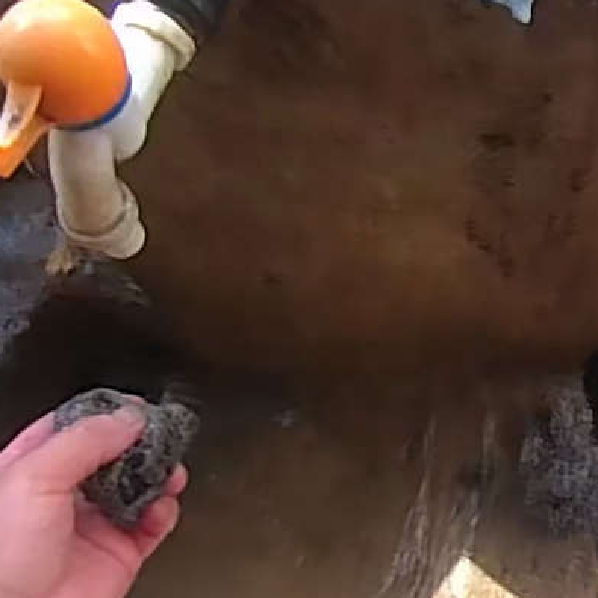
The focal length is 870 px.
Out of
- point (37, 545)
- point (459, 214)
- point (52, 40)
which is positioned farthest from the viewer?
point (459, 214)

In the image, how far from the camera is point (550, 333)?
527 mm

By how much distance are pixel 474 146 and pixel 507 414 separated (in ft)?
0.973

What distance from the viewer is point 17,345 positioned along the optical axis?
0.687 metres

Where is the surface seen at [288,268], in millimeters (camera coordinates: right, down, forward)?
(-4, -18, 517)

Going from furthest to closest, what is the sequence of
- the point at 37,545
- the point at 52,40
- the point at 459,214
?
1. the point at 459,214
2. the point at 37,545
3. the point at 52,40

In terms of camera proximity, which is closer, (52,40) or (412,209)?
(52,40)

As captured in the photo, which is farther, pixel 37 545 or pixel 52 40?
pixel 37 545

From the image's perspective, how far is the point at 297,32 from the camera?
0.314 meters

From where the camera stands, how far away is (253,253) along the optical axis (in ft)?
1.670

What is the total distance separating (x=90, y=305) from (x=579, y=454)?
384 mm

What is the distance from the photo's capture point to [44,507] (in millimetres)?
340

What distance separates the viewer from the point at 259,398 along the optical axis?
75.5 cm

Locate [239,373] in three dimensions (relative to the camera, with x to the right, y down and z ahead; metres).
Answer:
(-0.046, 0.062, 0.749)

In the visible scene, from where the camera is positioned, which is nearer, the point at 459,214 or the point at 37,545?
the point at 37,545

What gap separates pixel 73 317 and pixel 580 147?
467mm

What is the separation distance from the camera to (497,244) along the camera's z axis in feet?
1.441

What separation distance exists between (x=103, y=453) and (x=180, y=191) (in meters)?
0.135

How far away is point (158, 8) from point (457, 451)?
462mm

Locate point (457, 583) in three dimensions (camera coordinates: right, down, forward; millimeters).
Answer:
(108, 190, 583)

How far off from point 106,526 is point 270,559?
0.357m

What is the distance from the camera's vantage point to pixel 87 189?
273mm

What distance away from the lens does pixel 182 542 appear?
29.65 inches
